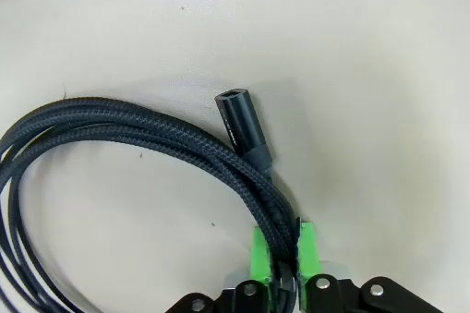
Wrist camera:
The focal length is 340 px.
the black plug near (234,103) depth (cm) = 12.1
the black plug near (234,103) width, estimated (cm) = 1.2
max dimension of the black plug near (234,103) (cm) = 3.2
